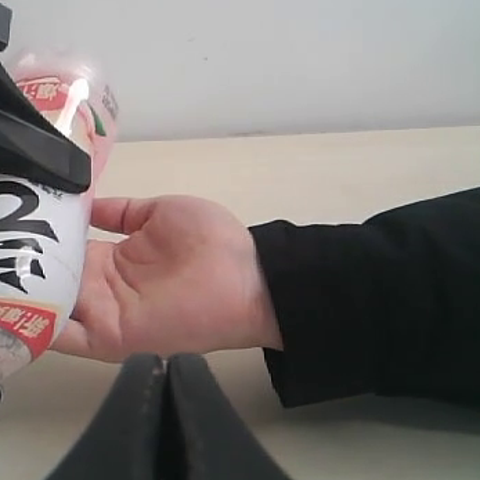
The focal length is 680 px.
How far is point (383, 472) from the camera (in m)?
0.344
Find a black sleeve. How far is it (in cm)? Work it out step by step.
Location: (465, 296)
Edge pixels: (428, 201), (433, 397)
Size in the image = √((433 − 428)² + (397 − 201)²) = 196 px
Real size ≈ 9.4 cm
Distance from the camera = focal length × real size ÷ size in the image = 680 × 9.4 ÷ 196 = 32.6 cm
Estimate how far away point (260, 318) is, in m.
0.306
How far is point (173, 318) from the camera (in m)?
0.298
